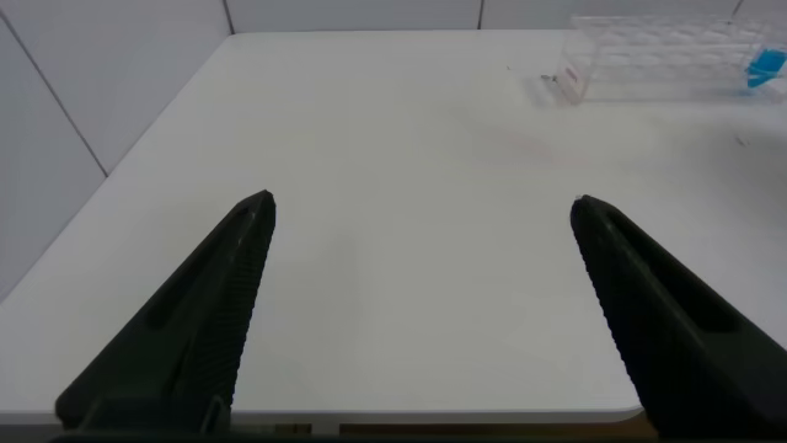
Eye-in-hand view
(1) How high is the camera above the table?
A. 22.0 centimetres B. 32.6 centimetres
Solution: A
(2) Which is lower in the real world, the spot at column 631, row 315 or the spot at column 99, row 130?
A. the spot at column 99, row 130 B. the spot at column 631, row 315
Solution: A
